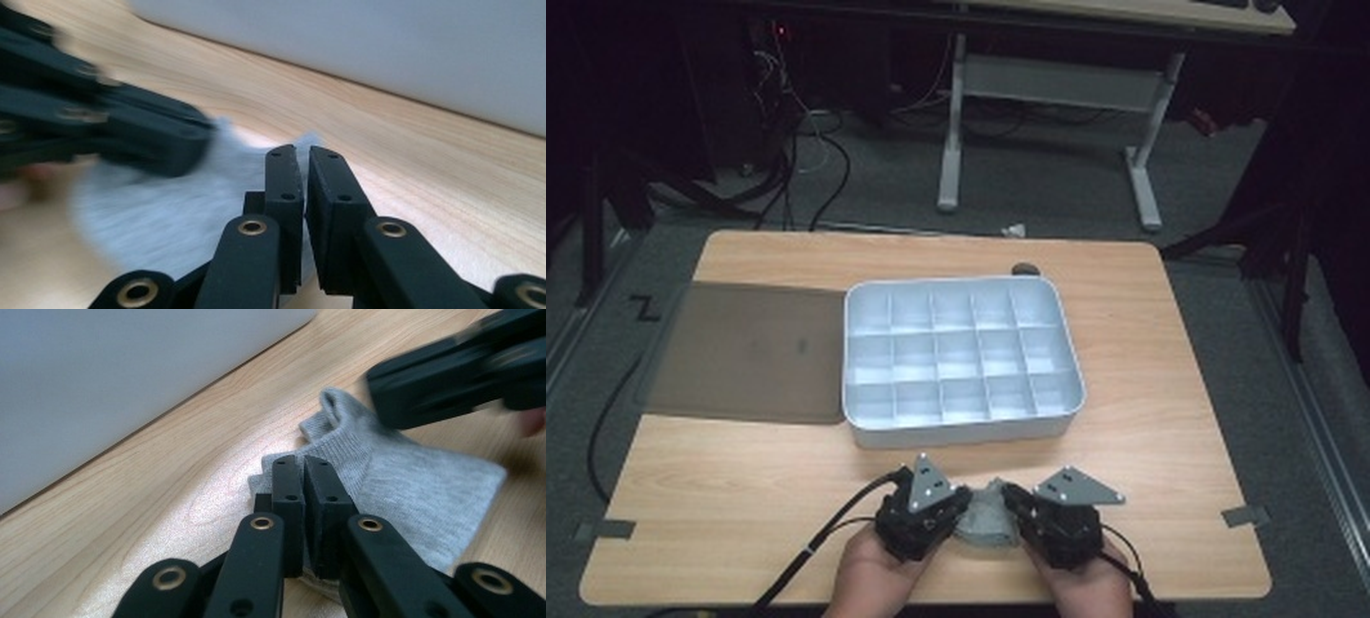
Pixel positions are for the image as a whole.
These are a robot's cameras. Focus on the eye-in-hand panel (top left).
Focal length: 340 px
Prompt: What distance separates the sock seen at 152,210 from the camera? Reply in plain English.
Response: The distance between the lens and the sock seen at 152,210 is 0.113 meters.

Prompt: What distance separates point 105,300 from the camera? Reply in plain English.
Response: The distance between the lens and point 105,300 is 0.054 meters.

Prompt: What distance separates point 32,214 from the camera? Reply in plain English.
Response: The distance between the lens and point 32,214 is 0.146 meters.

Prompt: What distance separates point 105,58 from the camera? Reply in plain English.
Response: The distance between the lens and point 105,58 is 0.209 meters.

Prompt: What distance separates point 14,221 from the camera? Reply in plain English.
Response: The distance between the lens and point 14,221 is 0.144 meters.

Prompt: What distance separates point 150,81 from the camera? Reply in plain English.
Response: The distance between the lens and point 150,81 is 0.193 meters.

